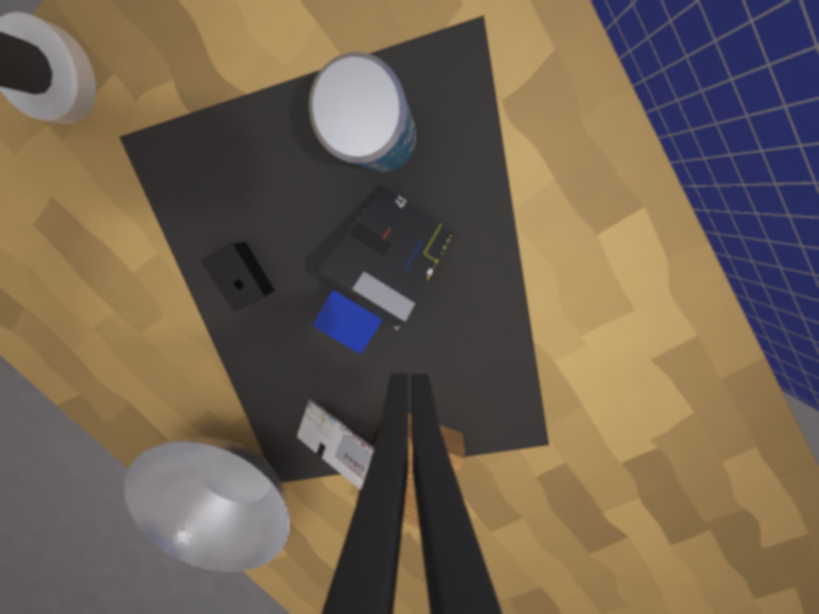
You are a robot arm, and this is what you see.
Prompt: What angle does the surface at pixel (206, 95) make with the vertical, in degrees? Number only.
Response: 90

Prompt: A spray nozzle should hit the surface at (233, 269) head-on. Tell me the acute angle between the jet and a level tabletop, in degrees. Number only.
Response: 90

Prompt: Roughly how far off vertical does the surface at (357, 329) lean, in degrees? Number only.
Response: 90

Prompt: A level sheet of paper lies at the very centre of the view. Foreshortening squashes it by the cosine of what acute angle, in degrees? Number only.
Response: 19

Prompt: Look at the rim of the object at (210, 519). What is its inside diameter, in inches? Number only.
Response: 8.4

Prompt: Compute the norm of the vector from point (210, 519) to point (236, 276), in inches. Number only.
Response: 15.0

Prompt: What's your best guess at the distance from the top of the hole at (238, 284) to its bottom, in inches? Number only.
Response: 0.6

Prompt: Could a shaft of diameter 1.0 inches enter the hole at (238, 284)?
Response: no

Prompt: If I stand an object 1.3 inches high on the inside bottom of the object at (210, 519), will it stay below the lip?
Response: yes

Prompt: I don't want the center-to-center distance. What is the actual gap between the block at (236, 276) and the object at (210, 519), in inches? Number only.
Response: 6.3

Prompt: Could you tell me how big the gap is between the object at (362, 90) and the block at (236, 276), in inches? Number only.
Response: 6.2

